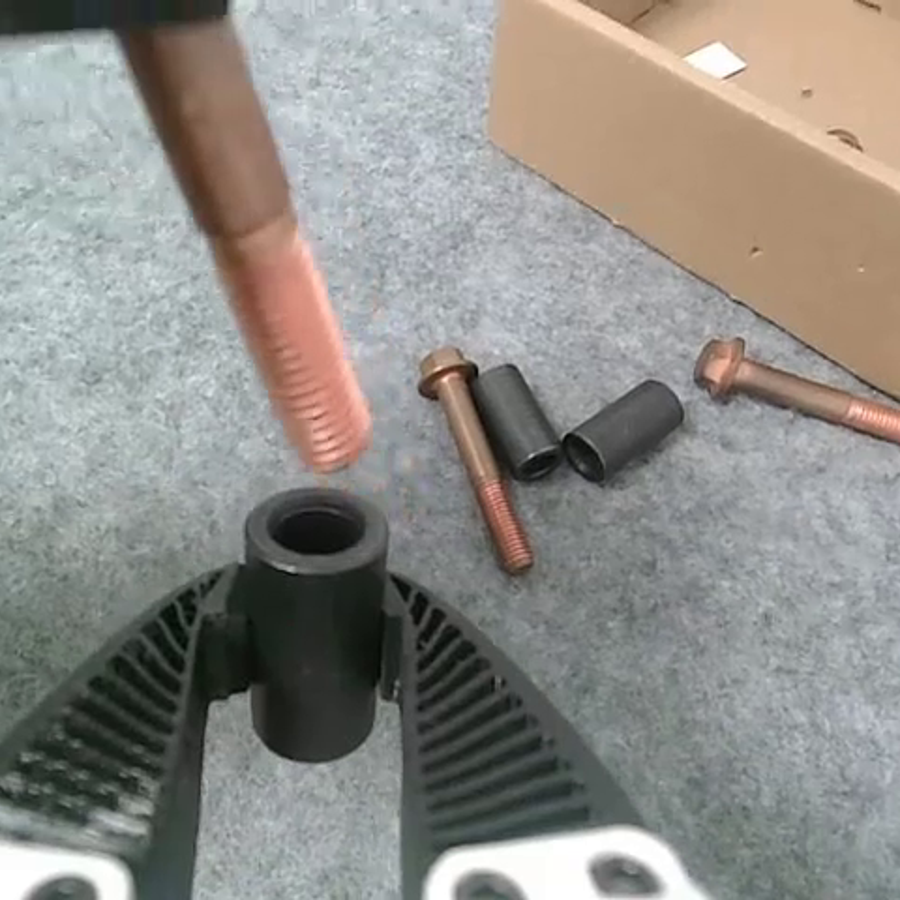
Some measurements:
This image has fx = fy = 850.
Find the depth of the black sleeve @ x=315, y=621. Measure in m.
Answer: Approximately 0.113 meters.
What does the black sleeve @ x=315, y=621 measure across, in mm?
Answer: Approximately 19 millimeters.
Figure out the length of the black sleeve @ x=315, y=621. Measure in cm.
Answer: Approximately 4.1 centimeters.
